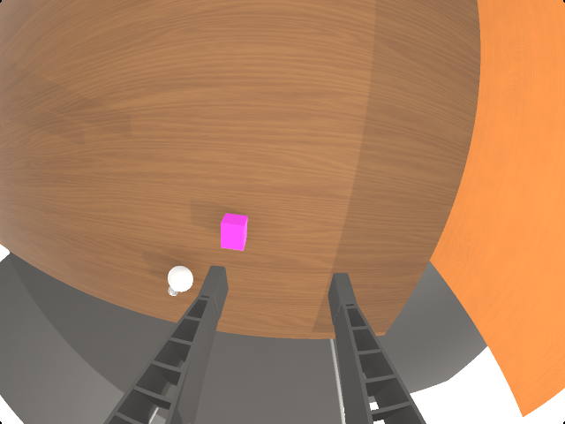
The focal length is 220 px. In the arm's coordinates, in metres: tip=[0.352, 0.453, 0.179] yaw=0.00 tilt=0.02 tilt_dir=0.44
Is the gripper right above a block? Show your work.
Block: at (233, 231)
Spot straight below the gripper: (281, 204)
Error right in the image ≈ -0.042 m
Error up in the image ≈ -0.019 m
Image right, in the arm's axes = (cos(yaw), sin(yaw)) = (cos(0.00), sin(0.00)) = (1.000, 0.000)
Image up, in the arm's axes = (-sin(yaw), cos(yaw)) = (0.000, 1.000)
Move = error right × image right + error up × image up = -0.042 × (1.000, 0.000) + (-0.019) × (0.000, 1.000) = (-0.042, -0.019) m
New position = tip + move = (0.352, 0.453) + (-0.042, -0.019) = (0.310, 0.434) m
Distance to move = √((-0.042)² + (-0.019)²) = 0.046 m
Lined up (within 0.02 m)? 0.046 ≥ 0.02, so no
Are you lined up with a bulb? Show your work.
Bulb: at (179, 280)
Spot straight below the gripper: (281, 204)
Error right in the image ≈ -0.109 m
Error up in the image ≈ -0.087 m
Image right, in the arm's axes = (cos(yaw), sin(yaw)) = (cos(0.00), sin(0.00)) = (1.000, 0.000)
Image up, in the arm's axes = (-sin(yaw), cos(yaw)) = (0.000, 1.000)
Move = error right × image right + error up × image up = -0.109 × (1.000, 0.000) + (-0.087) × (0.000, 1.000) = (-0.109, -0.087) m
New position = tip + move = (0.352, 0.453) + (-0.109, -0.087) = (0.243, 0.366) m
Distance to move = √((-0.109)² + (-0.087)²) = 0.139 m
Lined up (within 0.02 m)? 0.139 ≥ 0.02, so no
